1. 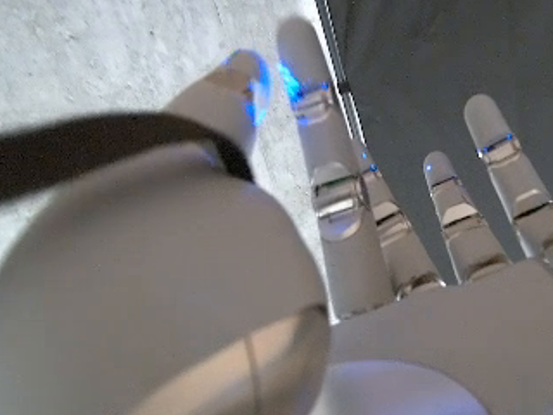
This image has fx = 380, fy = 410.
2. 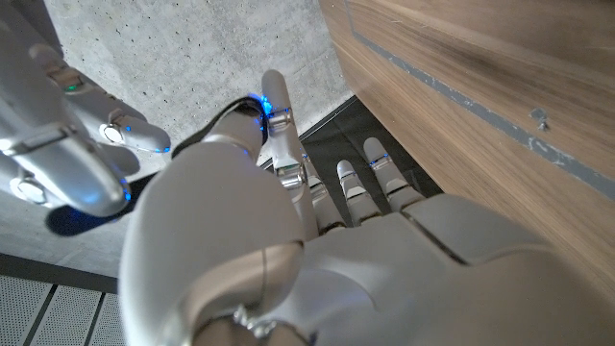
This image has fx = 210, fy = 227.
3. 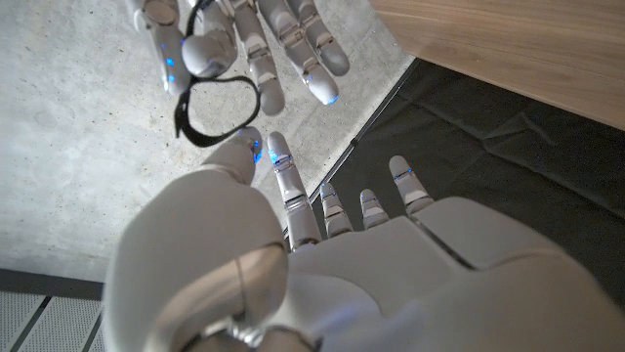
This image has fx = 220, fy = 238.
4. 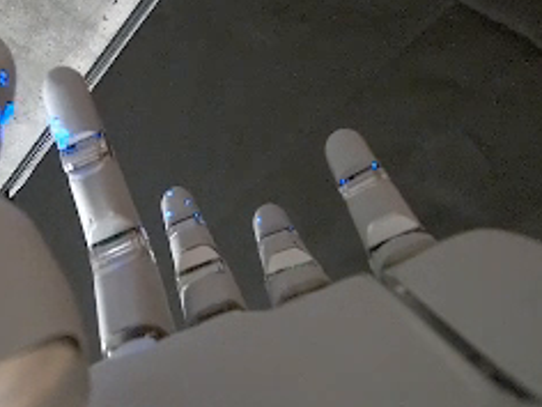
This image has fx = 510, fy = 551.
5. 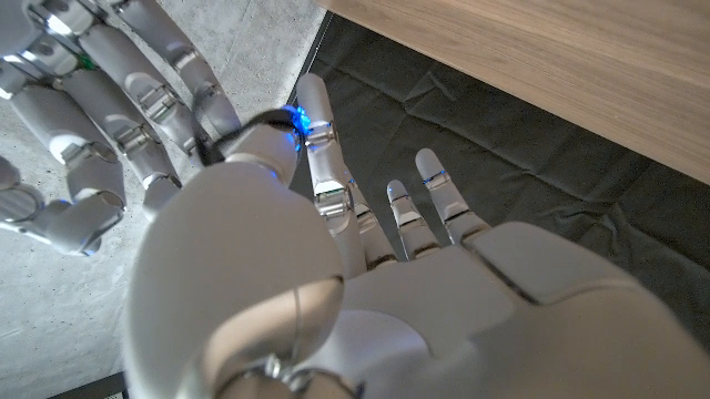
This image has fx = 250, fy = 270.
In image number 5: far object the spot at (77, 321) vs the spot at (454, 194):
spot at (77, 321)
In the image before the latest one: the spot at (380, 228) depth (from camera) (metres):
0.155
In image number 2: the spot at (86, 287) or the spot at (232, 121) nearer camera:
spot at (232, 121)
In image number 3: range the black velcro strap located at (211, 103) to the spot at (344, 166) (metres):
0.518
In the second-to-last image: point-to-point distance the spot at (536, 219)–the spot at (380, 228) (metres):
0.392
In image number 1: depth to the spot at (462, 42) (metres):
0.533
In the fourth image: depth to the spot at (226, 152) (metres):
0.681
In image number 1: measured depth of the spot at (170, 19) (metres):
0.691
